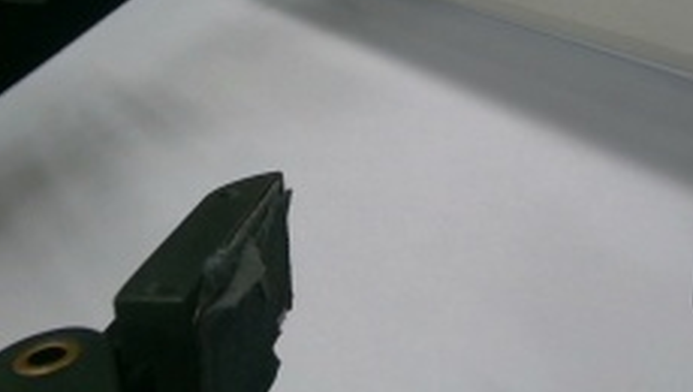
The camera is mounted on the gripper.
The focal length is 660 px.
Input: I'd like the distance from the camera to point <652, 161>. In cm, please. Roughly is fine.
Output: ~23cm.
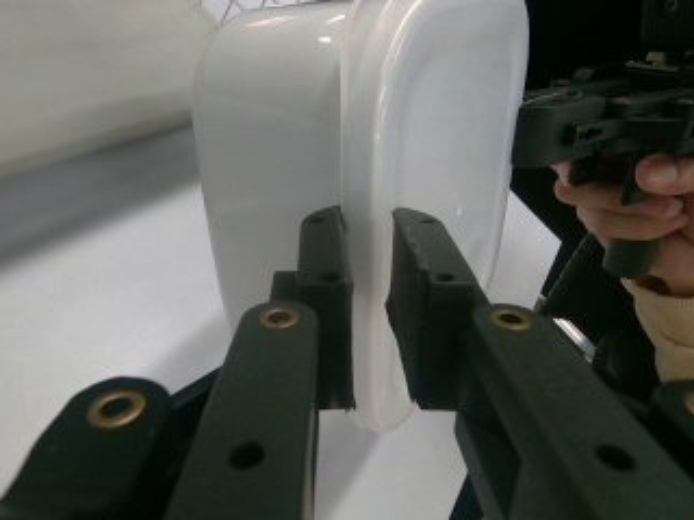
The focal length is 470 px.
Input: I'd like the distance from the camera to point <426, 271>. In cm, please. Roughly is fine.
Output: ~9cm.
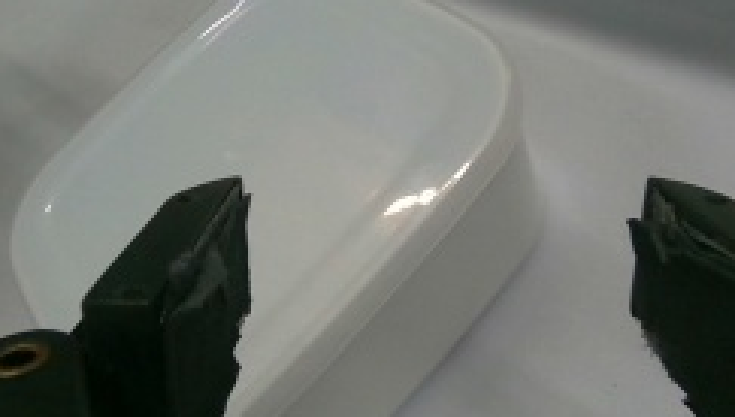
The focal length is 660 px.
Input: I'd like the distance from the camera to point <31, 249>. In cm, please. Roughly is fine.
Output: ~18cm.
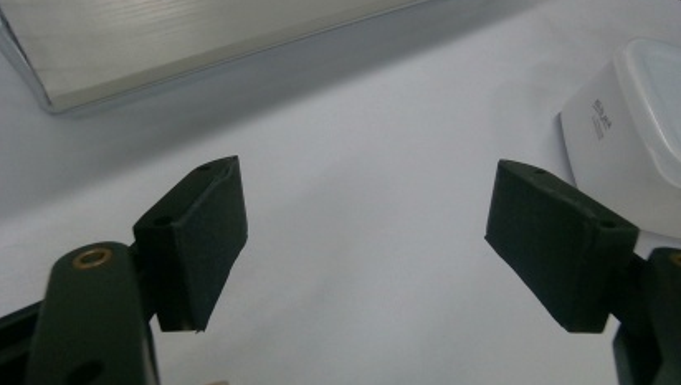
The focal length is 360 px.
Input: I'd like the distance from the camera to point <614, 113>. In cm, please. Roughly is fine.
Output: ~21cm.
